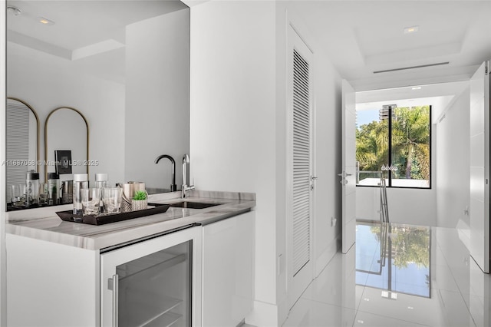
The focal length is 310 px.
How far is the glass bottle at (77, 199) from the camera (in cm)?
140.2
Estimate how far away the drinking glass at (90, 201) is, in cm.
139.7
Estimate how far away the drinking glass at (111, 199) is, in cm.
149.7
